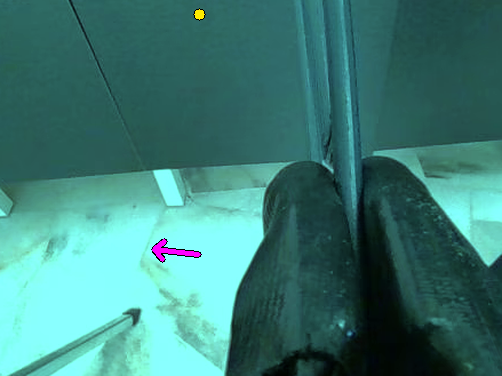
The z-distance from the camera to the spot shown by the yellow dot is 55.0cm.
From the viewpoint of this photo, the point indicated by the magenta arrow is 95.8cm away.
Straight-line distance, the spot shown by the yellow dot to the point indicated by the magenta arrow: 54.4cm.
